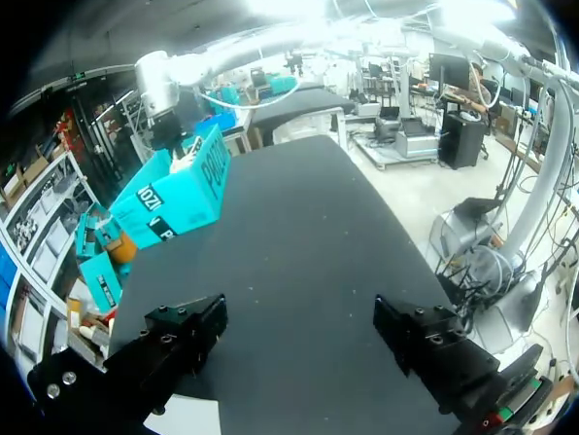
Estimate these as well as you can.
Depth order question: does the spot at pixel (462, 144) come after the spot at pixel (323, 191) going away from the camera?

yep

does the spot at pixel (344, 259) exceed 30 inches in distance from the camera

nope

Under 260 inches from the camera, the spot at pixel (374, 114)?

yep

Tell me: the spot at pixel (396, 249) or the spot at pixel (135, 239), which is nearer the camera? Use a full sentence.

Between the spot at pixel (396, 249) and the spot at pixel (135, 239), the lens is nearest to the spot at pixel (396, 249).

